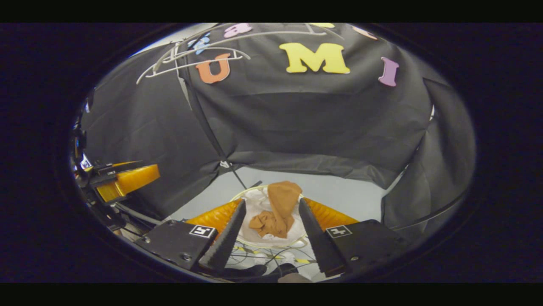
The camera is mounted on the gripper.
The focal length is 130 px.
Where along the depth axis is the spot at pixel (324, 78), counting from the camera? Report lengths in metres. Leave out the unit.
Answer: 0.476
Where along the depth axis is the spot at pixel (333, 113), counting from the camera? Report lengths in metres. Leave out the unit.
Answer: 0.646
Where along the depth axis is the spot at pixel (293, 122), counting from the camera? Report lengths in metres. Leave out the unit.
Answer: 0.841
Where along the depth axis is the spot at pixel (262, 77), counting from the camera? Report lengths in metres. Leave out the unit.
Answer: 0.597
Where along the depth axis is the spot at pixel (260, 96), counting from the camera? Report lengths in metres. Leave out the unit.
Answer: 0.737
Where along the depth axis is the spot at pixel (308, 111), counting from the camera? Report lengths in metres. Leave out the unit.
Answer: 0.714
In three-dimensional space, how far apart are the spot at pixel (324, 78) and the spot at pixel (333, 113)? Report lengths in metres. Leave out the unit.
Answer: 0.256
